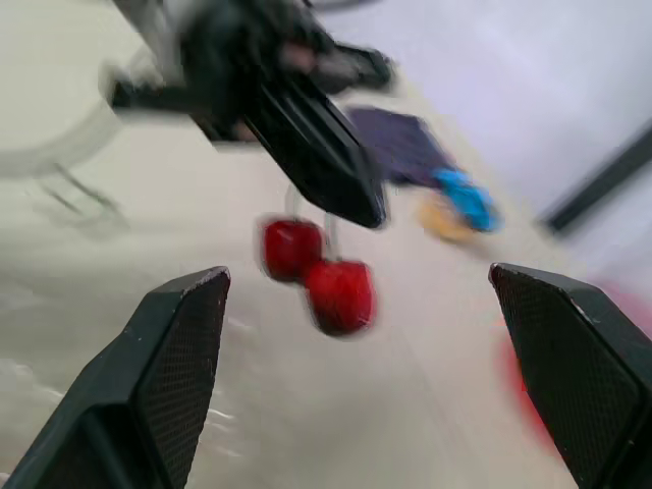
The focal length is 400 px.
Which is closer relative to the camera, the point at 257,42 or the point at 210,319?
the point at 210,319

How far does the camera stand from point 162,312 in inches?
2.74

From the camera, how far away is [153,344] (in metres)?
0.063

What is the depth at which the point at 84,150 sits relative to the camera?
0.387 meters

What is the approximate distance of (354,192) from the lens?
143 millimetres

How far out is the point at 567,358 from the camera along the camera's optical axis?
0.072m

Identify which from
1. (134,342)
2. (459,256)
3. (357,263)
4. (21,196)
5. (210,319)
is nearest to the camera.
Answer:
(134,342)

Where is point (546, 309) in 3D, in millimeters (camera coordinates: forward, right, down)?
(79, 44, 12)

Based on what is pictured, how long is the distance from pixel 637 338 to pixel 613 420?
13mm

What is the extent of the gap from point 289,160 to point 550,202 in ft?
2.473

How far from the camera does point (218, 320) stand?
0.094m

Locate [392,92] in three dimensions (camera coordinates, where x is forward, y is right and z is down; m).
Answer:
(0.733, 0.122, -0.284)

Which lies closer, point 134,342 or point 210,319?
point 134,342

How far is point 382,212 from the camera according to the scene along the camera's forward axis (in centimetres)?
14.1

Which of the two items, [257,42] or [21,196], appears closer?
[257,42]

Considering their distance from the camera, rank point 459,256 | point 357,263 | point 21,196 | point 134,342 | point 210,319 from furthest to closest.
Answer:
point 459,256
point 21,196
point 357,263
point 210,319
point 134,342

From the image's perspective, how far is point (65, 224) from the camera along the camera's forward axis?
327 millimetres

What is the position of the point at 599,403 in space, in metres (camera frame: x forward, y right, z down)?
(0.064, 0.044, 0.026)

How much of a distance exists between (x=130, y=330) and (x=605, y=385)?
7.7 cm

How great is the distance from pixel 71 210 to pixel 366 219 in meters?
0.301

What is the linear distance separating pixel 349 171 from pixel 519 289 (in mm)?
72

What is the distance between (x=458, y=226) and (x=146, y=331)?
1.488 feet

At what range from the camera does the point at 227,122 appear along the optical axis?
16.8 cm
